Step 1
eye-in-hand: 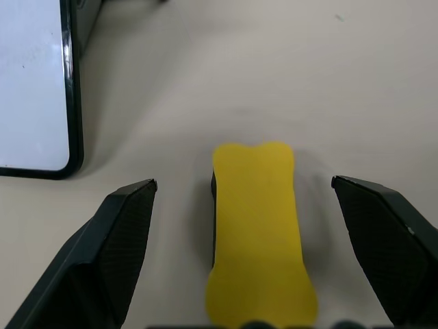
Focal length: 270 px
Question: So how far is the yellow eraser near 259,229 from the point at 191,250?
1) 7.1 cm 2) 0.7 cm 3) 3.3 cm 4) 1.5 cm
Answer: 3

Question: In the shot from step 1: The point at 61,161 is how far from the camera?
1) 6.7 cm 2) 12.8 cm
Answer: 2

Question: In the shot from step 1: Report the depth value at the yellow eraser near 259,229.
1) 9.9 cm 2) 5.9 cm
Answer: 1

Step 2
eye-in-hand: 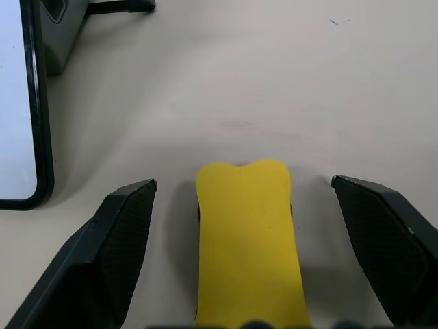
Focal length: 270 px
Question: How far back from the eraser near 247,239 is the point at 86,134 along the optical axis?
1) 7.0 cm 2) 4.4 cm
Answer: 2

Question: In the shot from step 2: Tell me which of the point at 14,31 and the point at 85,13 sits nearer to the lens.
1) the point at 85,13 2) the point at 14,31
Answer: 2

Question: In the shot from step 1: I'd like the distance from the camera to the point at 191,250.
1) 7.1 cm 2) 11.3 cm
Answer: 2

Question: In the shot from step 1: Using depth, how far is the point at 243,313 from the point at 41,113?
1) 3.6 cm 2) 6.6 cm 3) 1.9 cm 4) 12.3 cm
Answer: 4

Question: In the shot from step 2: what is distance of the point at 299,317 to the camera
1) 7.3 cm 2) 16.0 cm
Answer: 1

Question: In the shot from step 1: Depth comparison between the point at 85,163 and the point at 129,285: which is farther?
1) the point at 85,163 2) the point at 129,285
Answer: 1

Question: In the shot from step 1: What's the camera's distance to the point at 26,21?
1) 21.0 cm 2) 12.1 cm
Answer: 2

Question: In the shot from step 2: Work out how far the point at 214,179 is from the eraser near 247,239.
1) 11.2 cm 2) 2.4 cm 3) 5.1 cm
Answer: 2

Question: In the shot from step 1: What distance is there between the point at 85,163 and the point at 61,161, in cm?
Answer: 1.1 cm

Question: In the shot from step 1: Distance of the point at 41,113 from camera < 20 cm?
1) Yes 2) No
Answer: 1

